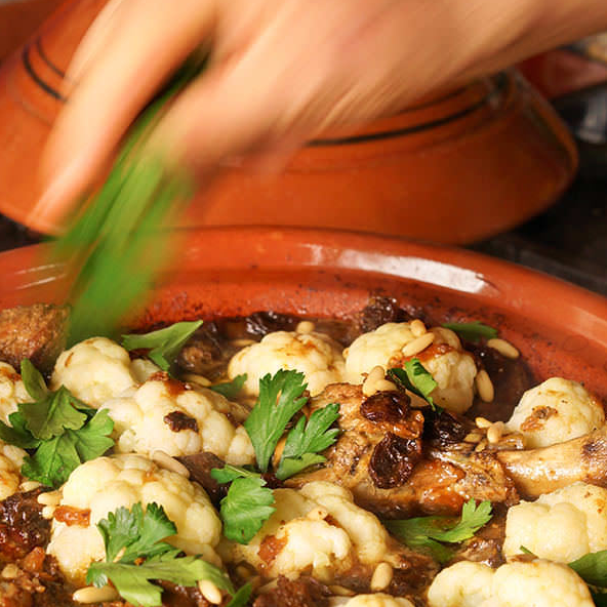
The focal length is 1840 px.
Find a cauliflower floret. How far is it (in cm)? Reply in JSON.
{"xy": [127, 490], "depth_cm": 49.3}
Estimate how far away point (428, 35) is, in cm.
47.4
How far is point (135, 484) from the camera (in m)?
0.496
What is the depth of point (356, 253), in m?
0.641
